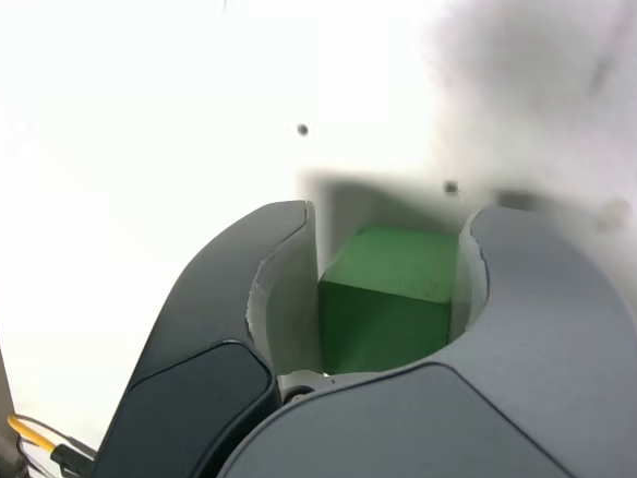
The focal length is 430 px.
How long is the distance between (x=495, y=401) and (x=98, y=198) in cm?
21.7

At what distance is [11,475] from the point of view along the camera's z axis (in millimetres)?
2809

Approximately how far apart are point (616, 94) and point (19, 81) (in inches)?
9.67

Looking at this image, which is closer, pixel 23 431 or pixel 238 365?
pixel 238 365

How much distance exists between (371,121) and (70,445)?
1.314ft

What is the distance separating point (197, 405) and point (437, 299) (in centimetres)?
7.4

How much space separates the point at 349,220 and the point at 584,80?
9.0 cm

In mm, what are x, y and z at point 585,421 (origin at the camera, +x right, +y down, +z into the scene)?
(34, 23, 54)

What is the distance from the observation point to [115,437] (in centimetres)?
6.2

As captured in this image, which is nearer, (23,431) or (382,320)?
(382,320)

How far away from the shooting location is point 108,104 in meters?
0.19

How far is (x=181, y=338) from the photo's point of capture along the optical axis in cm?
7.6

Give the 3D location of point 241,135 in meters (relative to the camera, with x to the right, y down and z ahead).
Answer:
(-0.031, -0.042, 0.173)

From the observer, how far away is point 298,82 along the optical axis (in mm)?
155

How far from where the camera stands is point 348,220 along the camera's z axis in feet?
0.57

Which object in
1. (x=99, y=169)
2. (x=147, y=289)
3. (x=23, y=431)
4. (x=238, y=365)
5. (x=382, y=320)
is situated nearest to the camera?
(x=238, y=365)

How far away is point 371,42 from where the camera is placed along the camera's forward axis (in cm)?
14.0

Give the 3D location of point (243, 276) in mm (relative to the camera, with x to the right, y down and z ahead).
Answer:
(-15, 8, 88)

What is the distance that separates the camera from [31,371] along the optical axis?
337mm

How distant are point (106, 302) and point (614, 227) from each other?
26.0 cm

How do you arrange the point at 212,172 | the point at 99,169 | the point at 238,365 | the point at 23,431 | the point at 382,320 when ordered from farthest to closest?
1. the point at 23,431
2. the point at 99,169
3. the point at 212,172
4. the point at 382,320
5. the point at 238,365

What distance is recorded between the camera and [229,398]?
65 millimetres

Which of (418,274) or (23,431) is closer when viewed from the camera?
(418,274)
